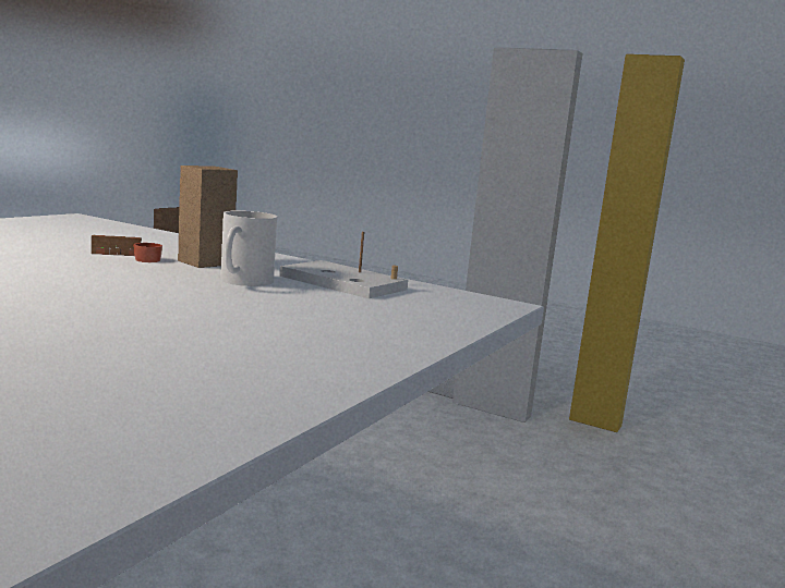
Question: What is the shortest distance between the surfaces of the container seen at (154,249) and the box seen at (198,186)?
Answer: around 0.024 m

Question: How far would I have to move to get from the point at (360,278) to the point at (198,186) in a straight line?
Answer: around 0.289 m

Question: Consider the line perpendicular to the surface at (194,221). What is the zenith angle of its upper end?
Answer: around 90°

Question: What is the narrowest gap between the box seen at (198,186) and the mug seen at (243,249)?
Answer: around 0.063 m

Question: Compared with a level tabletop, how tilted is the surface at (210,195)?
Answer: around 90°

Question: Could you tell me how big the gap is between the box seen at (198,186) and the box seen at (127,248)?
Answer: around 0.065 m

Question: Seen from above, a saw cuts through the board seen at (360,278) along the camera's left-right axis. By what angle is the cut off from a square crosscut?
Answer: around 56°

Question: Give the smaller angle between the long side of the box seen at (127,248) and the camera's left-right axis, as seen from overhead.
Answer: around 13°

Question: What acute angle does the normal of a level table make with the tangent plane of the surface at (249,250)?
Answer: around 0°

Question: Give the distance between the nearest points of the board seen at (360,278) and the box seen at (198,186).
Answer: around 0.100 m

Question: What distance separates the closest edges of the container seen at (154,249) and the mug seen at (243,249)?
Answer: around 0.133 m

